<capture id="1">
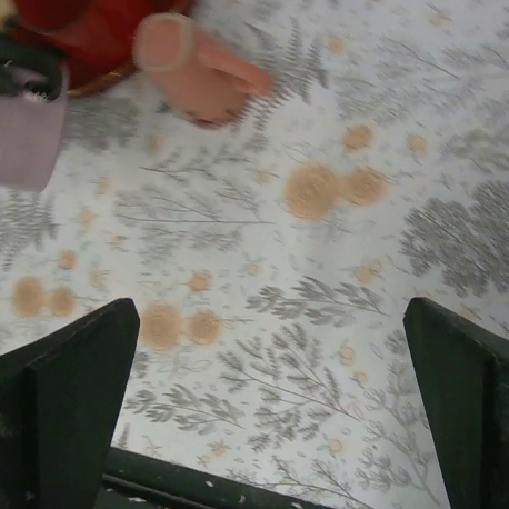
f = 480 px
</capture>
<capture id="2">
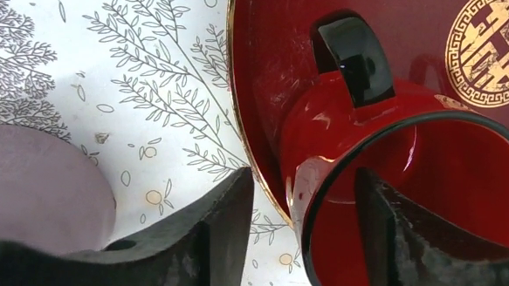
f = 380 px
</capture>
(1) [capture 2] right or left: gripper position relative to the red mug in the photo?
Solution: left
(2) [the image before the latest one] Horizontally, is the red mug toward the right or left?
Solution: left
